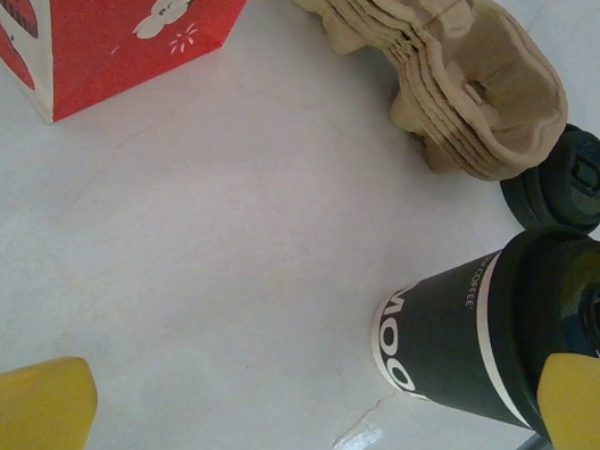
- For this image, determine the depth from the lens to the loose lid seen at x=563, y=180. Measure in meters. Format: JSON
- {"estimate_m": 0.311}
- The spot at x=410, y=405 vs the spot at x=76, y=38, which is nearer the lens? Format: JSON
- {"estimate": "spot at x=76, y=38"}
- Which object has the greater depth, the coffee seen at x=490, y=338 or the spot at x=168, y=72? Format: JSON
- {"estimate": "spot at x=168, y=72"}
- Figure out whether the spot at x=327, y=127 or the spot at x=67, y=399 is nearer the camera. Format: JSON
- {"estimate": "spot at x=67, y=399"}
